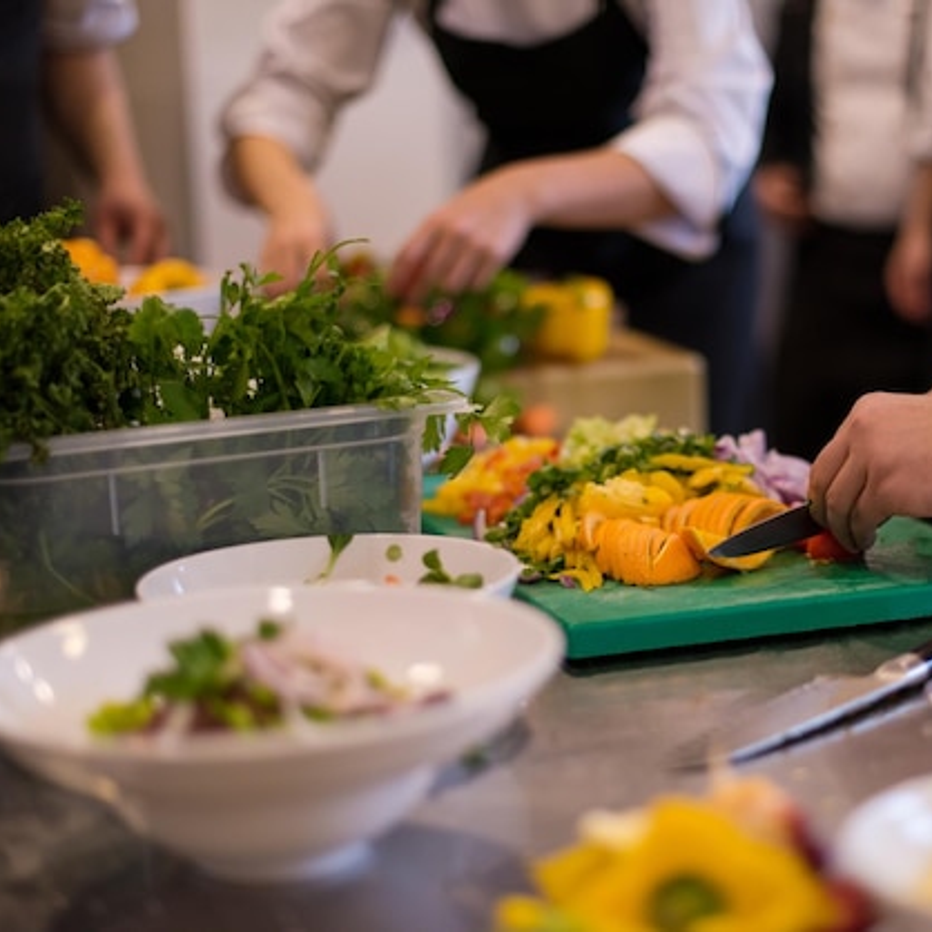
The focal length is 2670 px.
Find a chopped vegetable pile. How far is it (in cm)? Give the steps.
Position in the image: (623, 500)
Edges: (426, 505), (801, 500)
Size in the image = sqrt((801 - 426)**2 + (505 - 500)**2) = 375 px
True size ~ 21.4 cm
Depth = focal length * true size / size in the image = 2670 * 21.4 / 375 = 152.4 cm
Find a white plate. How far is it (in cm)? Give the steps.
Position in the image: (346, 569)
Edges: (137, 583), (516, 560)
Size in the image = sqrt((516 - 137)**2 + (583 - 560)**2) = 380 px
True size ~ 19.7 cm
Depth = focal length * true size / size in the image = 2670 * 19.7 / 380 = 138.4 cm
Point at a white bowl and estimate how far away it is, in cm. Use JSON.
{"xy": [264, 768], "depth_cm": 104.6}
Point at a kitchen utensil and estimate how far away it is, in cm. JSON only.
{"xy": [848, 692], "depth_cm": 127.9}
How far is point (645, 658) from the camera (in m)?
1.388
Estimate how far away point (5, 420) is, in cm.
131.3
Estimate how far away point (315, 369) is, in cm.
142.7
